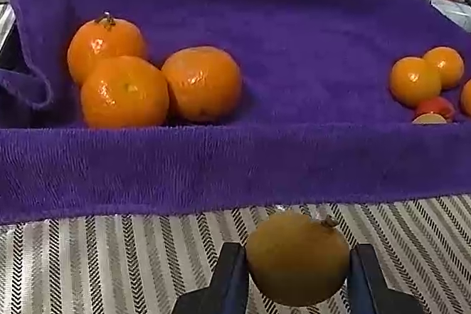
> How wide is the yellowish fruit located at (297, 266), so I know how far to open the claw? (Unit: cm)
roughly 2.7 cm
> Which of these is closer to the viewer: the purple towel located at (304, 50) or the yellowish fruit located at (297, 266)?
Should be the yellowish fruit.
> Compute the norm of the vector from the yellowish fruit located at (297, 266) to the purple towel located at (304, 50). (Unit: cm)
Best guess: 22.1 cm.
